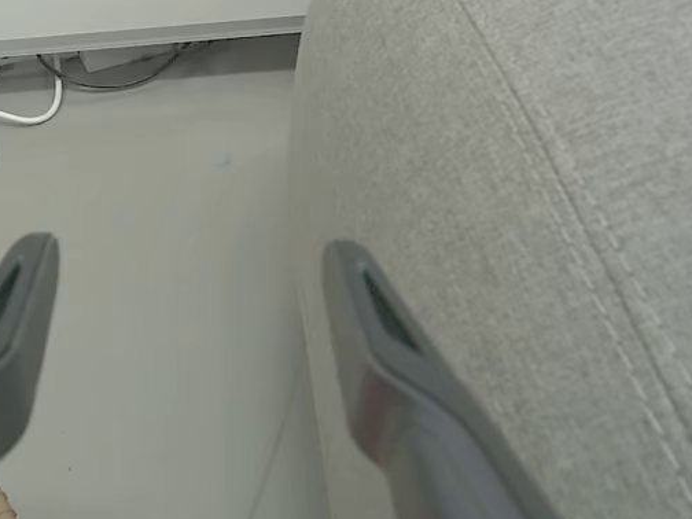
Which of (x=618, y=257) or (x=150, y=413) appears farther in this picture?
(x=150, y=413)

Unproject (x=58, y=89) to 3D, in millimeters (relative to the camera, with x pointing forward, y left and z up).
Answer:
(694, 317, 189)

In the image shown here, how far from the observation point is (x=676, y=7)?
20.1 centimetres

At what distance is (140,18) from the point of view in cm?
64.7

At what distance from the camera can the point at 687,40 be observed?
0.192m

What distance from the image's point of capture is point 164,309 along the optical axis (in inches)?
21.21

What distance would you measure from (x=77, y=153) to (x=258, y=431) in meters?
0.350

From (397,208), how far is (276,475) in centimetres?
29.7

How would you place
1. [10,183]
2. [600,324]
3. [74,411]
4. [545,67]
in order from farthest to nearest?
[10,183], [74,411], [545,67], [600,324]

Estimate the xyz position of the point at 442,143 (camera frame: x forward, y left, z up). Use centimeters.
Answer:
(21.4, -2.8, 3.5)

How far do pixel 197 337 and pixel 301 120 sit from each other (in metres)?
0.237

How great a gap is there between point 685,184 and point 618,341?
40 millimetres

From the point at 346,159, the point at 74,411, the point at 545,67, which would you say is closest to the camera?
the point at 545,67

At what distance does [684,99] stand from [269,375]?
0.384 m

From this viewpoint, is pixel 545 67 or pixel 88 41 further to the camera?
pixel 88 41

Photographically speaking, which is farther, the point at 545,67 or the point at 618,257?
the point at 545,67

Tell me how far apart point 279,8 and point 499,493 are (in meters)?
0.676

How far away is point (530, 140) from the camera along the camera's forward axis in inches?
7.48

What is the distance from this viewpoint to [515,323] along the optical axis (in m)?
0.172

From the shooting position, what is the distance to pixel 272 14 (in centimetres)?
68.3

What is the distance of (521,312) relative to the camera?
0.172 metres

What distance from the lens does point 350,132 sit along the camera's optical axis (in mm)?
272

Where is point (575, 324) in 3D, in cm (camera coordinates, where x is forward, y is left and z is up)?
(16.1, -4.9, -1.4)
